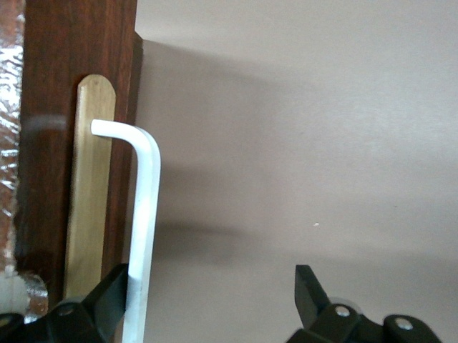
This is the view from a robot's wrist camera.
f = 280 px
Q: Distance and direction, both horizontal and vertical, from the gripper's aim to the white bar handle?
(A) 31 mm to the left, then 80 mm down
(B) 31 mm to the right, then 80 mm up
(C) 31 mm to the right, then 80 mm down
(D) 31 mm to the left, then 80 mm up
A: D
